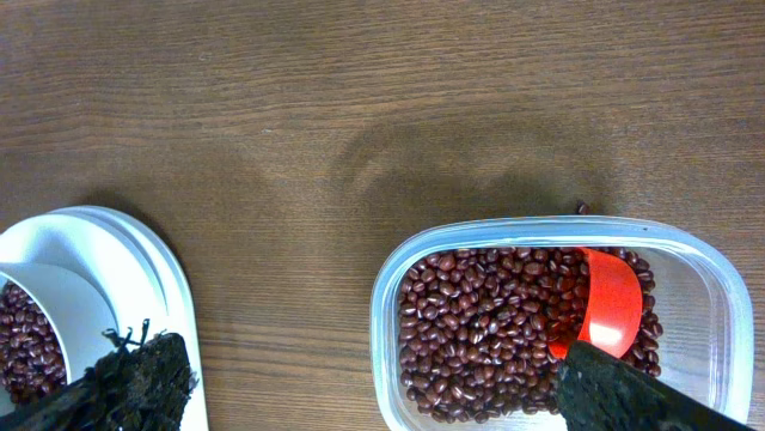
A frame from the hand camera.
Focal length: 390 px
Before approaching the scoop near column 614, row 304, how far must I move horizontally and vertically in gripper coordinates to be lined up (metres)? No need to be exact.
Right by 0.11 m / down by 0.04 m
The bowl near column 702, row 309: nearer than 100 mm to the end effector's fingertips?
No
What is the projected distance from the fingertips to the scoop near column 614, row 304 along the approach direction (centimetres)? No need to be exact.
7 cm
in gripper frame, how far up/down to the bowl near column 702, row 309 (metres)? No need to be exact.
Down by 0.05 m
